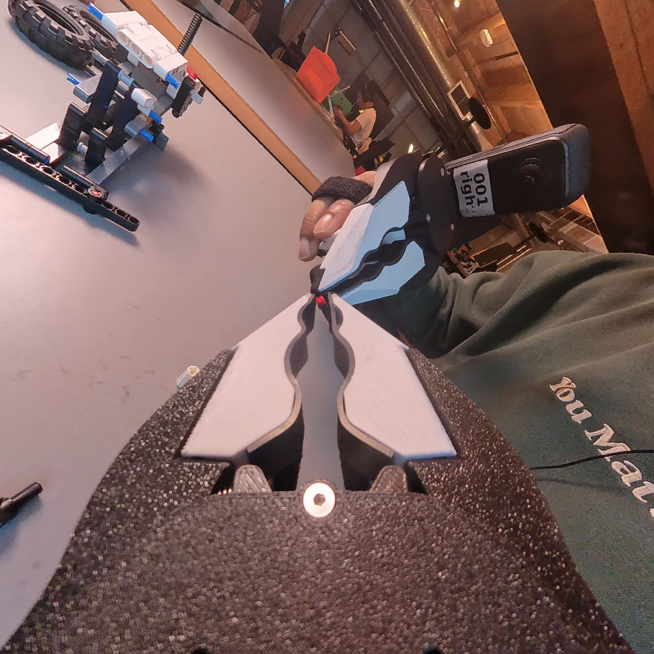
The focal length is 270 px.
How far does the camera sit from the spot at [33, 493] (centimeters)?

10.1 cm

Distance, the spot at [275, 215] to the spot at [184, 128] (centimeters)?

15.0 cm

Which is the more faraway one, the spot at [546, 82] or the spot at [255, 243]?

the spot at [546, 82]

Find the depth of the spot at [184, 128]. In centimeters, please.

35.4 cm

Which of these is closer to the viewer: the spot at [638, 18] or the spot at [507, 182]?

the spot at [507, 182]

Where along the depth axis is the spot at [275, 215], counting from the camera (centimeters)?

40.9 cm

